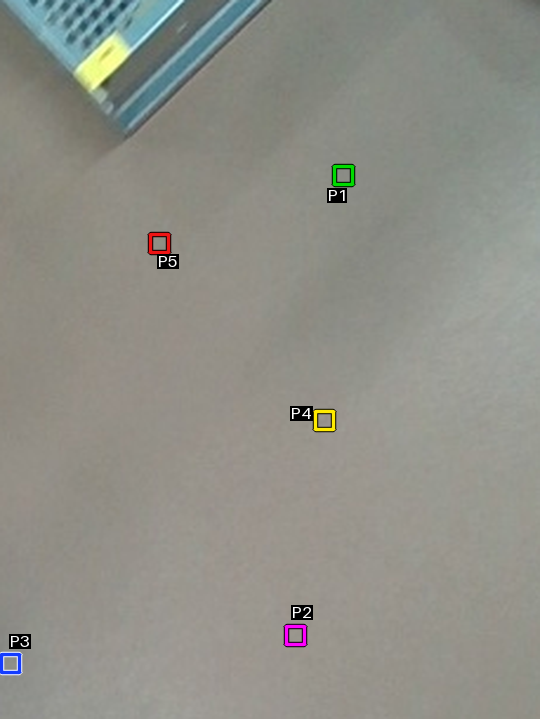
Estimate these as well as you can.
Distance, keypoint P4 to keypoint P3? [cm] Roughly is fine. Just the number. 16
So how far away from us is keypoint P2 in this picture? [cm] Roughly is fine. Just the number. 35
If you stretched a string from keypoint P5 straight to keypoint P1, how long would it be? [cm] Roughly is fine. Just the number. 8
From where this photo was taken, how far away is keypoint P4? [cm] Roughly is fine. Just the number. 36
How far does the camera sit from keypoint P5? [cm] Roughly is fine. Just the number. 38
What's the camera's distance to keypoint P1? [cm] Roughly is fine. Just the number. 38
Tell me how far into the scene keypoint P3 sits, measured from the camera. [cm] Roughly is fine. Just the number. 36
